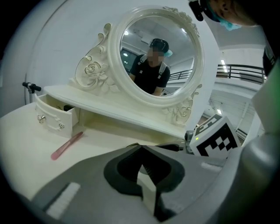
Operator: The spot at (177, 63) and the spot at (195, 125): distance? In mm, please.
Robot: approx. 4742 mm
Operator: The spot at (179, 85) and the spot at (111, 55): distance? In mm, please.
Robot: approx. 4441 mm
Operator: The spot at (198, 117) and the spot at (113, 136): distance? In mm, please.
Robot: approx. 725 mm
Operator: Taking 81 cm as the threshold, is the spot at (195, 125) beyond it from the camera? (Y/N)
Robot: N
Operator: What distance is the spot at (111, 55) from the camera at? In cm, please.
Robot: approx. 19.3 cm
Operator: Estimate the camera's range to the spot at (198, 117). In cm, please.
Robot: approx. 52.2 cm
